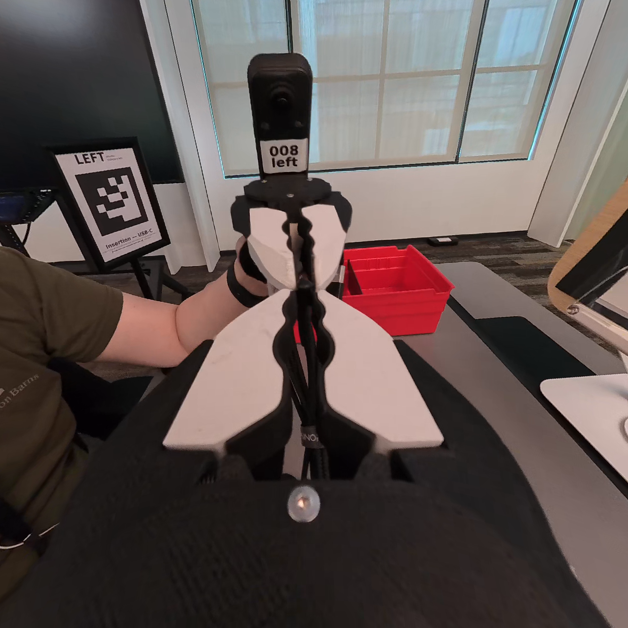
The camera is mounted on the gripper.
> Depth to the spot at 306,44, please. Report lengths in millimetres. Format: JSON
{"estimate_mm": 2205}
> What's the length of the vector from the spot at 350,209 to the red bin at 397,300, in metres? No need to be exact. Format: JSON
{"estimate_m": 0.28}
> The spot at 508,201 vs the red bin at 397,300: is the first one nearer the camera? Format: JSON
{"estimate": false}
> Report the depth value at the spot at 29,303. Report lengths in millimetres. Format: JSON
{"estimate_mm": 323}
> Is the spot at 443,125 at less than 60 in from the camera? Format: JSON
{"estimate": false}
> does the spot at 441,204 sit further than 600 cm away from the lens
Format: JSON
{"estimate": false}
